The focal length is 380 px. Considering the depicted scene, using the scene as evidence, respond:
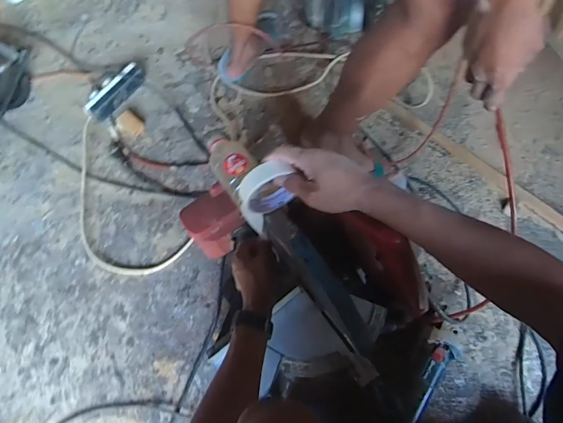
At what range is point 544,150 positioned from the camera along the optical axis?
896mm

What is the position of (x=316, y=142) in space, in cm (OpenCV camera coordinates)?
(8.3, -16.3, 89.4)

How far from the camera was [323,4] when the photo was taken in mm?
1046

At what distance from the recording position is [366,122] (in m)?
0.974

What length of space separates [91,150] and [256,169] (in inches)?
28.03

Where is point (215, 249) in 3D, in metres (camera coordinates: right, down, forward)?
(-0.110, 0.063, 0.644)

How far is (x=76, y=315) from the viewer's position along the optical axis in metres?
0.863

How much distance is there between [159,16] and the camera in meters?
1.191

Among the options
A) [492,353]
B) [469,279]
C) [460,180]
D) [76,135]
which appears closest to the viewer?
[469,279]

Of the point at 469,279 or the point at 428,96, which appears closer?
the point at 469,279

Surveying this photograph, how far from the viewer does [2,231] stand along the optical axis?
958 mm

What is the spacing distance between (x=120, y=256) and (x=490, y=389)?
831mm

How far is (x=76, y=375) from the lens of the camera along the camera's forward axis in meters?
0.815

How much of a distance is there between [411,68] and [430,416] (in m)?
0.616

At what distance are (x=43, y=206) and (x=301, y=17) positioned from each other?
890mm

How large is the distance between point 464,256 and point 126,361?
2.345 feet

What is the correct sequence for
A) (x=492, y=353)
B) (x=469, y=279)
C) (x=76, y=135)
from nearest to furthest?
(x=469, y=279) < (x=492, y=353) < (x=76, y=135)

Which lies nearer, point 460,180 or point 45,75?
point 460,180

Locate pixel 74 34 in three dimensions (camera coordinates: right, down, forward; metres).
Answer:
(-0.638, -0.545, 1.185)

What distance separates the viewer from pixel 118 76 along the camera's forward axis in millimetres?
1051

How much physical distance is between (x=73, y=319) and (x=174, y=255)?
251 millimetres

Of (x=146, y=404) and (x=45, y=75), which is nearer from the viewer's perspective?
(x=146, y=404)

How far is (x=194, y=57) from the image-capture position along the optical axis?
1.115m
